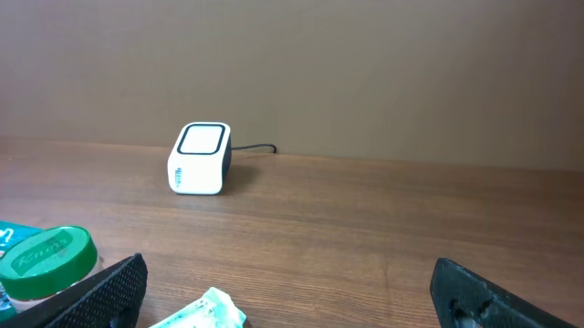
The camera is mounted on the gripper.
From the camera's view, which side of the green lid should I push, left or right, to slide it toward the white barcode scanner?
Left.
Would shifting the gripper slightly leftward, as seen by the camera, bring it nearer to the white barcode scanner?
Yes.
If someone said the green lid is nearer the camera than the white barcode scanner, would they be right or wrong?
Right.
